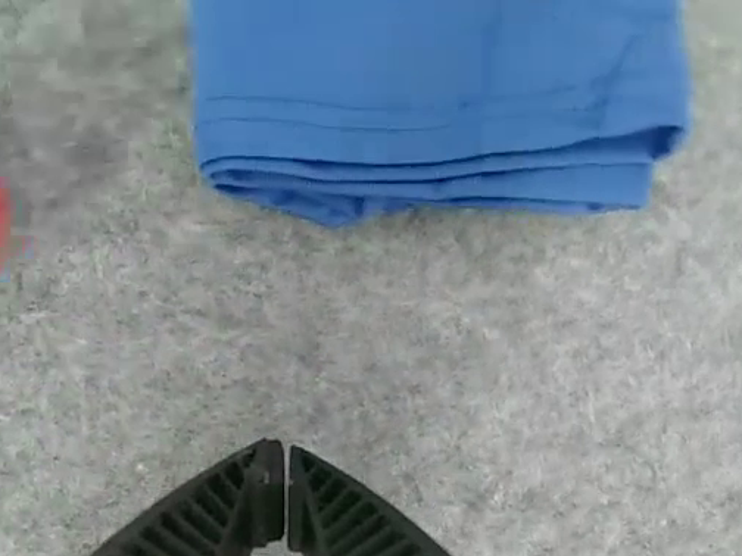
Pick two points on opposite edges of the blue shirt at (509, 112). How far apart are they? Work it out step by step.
Physical size ≈ 13.6 cm
Endpoints: (193, 112), (689, 112)
Size in pixels = 689 - 193 = 496 px
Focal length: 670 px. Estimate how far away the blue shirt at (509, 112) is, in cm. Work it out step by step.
Depth = focal length * physical size / size in pixels = 670 * 13.6 / 496 = 18.4 cm
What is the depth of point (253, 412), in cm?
23.3
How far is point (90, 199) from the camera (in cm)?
22.0
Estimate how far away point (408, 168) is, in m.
0.19
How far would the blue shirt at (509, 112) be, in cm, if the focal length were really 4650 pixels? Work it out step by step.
Depth = focal length * physical size / size in pixels = 4650 * 13.6 / 496 = 127.5 cm
